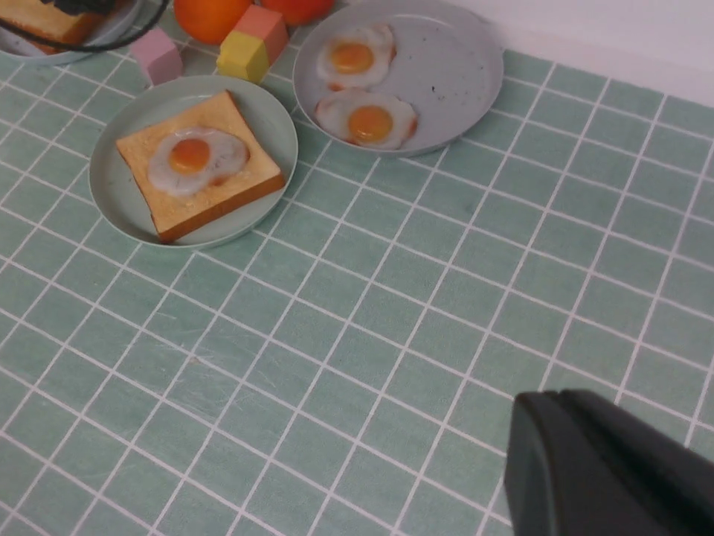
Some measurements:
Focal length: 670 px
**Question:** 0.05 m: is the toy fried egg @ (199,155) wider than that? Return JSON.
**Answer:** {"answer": true}

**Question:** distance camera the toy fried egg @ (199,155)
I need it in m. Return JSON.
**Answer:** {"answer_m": 0.582}

